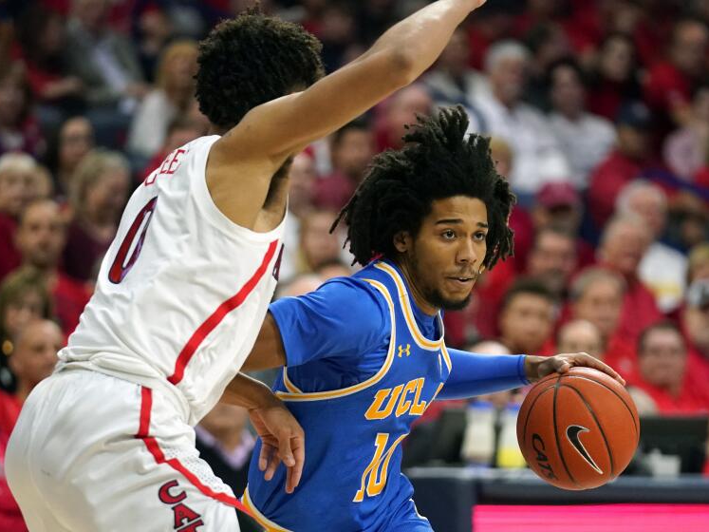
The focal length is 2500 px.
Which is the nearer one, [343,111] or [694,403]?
[343,111]

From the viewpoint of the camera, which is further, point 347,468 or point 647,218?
point 647,218

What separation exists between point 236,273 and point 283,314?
2.38ft

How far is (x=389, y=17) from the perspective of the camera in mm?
22314

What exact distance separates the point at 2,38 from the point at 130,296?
12827 mm

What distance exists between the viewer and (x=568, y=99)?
2179cm

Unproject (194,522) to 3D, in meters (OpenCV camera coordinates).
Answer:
(-0.36, 0.57, 5.60)

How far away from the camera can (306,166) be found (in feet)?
54.5

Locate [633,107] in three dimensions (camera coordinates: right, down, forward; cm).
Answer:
(251, -142, 2248)

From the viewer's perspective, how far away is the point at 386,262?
747cm

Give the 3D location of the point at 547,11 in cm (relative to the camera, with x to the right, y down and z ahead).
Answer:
(188, -248, 2445)

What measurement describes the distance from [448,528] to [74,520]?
168 inches

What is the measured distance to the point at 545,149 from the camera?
2091 cm

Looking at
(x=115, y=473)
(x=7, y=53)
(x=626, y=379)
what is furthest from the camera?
(x=7, y=53)

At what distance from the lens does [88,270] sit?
15.3m

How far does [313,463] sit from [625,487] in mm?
3497

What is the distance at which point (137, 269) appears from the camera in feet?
19.4

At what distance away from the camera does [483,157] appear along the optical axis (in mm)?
7556

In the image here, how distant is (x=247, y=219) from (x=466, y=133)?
2.55 m

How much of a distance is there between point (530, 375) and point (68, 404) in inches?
101

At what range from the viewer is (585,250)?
19320mm

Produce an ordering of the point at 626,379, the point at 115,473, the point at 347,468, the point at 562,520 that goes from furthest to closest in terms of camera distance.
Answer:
the point at 626,379, the point at 562,520, the point at 347,468, the point at 115,473

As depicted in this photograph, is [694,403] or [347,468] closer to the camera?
[347,468]
